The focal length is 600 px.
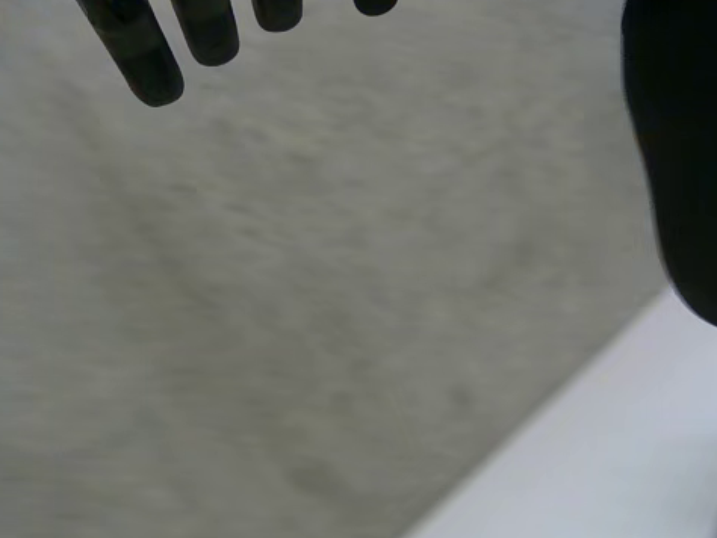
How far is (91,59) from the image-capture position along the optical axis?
2.046 feet

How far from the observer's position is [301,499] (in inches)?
23.27

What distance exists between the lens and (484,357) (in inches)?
27.22

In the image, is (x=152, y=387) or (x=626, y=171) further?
(x=626, y=171)

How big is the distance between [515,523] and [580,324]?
1.069 feet

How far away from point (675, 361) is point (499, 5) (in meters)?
0.552

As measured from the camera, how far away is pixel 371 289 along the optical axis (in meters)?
0.665

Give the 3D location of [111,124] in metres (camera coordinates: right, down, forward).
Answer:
(-0.253, -0.149, 0.615)

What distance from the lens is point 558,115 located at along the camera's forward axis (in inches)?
32.23

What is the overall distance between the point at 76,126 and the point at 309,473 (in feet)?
1.373

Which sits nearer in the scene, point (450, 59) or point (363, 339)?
point (363, 339)

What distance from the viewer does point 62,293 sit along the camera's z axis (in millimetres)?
565

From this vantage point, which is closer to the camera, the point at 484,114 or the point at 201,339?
the point at 201,339

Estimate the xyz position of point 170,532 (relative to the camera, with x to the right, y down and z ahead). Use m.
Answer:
(-0.167, 0.235, 0.549)

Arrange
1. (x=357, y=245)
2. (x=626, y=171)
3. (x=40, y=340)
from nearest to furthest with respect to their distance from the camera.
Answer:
(x=40, y=340), (x=357, y=245), (x=626, y=171)

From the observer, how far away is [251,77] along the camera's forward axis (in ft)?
2.224

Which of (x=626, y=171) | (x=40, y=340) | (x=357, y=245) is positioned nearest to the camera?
(x=40, y=340)

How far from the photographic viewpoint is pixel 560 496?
0.485 m

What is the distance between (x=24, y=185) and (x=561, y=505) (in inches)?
21.99

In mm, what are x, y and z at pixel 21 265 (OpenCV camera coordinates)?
(-308, -4, 559)

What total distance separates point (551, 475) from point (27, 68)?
640 millimetres

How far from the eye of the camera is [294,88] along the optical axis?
0.693 m

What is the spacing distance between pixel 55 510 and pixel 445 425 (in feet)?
1.237
